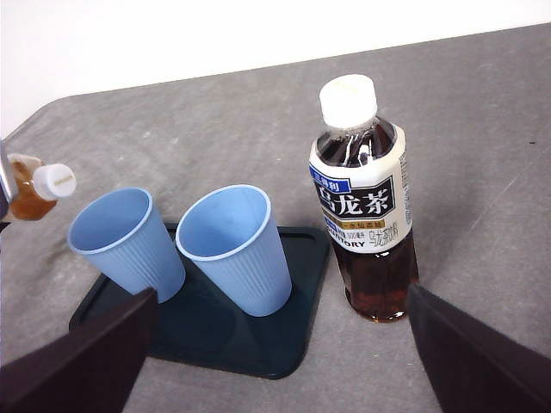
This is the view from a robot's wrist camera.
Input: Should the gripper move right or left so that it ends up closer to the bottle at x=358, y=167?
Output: right
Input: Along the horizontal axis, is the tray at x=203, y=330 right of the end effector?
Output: no
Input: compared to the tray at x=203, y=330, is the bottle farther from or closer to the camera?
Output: closer
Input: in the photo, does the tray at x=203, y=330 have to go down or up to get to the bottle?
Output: up
